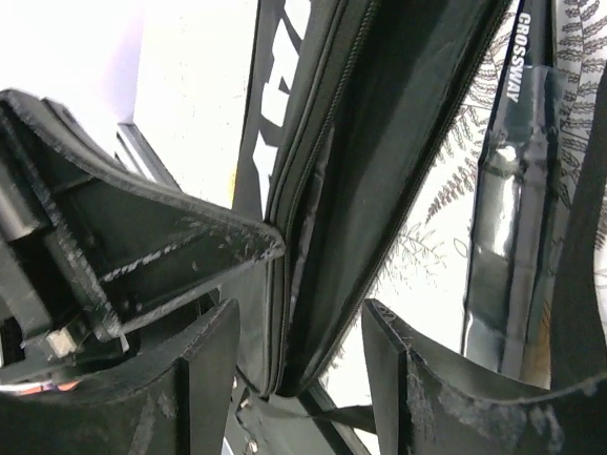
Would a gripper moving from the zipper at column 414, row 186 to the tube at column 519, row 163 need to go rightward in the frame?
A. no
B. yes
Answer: B
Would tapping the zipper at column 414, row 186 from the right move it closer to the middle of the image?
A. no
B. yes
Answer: B
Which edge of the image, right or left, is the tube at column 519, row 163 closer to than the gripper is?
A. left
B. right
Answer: B
